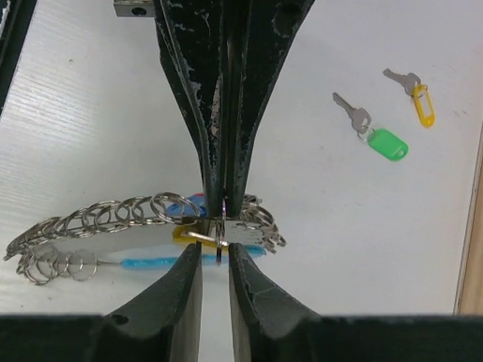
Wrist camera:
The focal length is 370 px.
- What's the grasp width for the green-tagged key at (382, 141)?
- 2.3 centimetres
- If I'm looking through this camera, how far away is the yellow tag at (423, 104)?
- 40.5 centimetres
